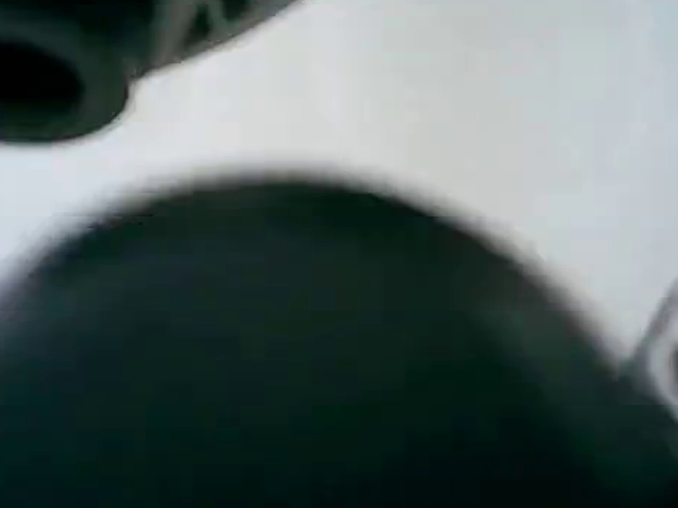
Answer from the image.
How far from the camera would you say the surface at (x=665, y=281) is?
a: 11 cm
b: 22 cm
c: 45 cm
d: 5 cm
b
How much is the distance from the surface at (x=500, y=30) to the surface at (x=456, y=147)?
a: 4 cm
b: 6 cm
a
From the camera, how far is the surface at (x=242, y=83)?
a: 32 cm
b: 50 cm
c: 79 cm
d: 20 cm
d
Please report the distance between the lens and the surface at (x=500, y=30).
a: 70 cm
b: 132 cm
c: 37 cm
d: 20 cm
d
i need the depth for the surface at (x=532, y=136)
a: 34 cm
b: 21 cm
b
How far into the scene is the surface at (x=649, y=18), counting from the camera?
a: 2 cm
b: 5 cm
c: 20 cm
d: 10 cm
c
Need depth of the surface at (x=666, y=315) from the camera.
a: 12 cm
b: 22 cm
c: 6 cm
b
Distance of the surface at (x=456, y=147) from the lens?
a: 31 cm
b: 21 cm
b
